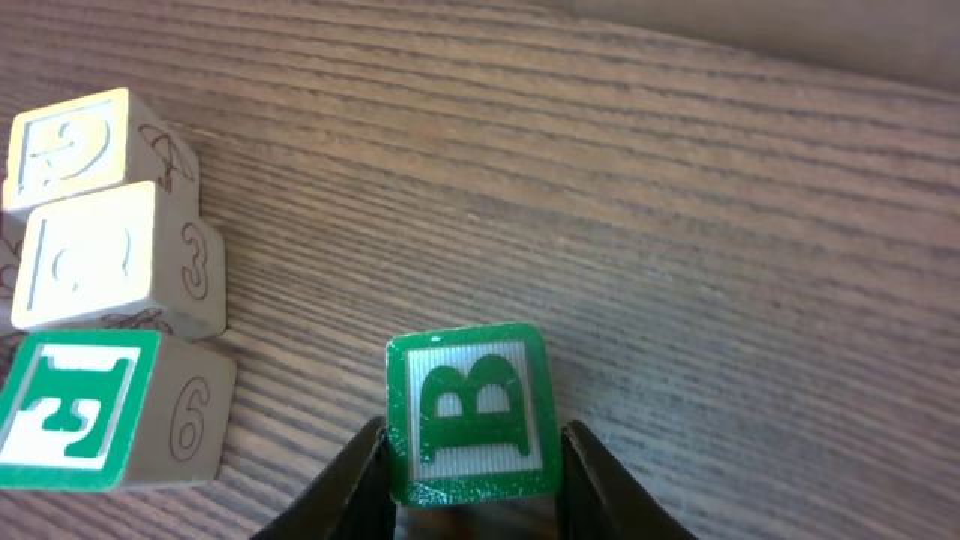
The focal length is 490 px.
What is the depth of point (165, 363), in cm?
10.0
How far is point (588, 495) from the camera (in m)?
0.071
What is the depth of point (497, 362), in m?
0.088
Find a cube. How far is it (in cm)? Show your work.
Position in the image: (471, 417)
Edges: (460, 329), (479, 501)
Size in the image = sqrt((479 - 460)^2 + (501 - 329)^2) = 173 px
Physical size: about 2.9 cm
Depth = focal length * physical size / size in the image = 490 * 2.9 / 173 = 8.2 cm
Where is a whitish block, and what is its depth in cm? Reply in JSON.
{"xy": [122, 269], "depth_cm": 10.3}
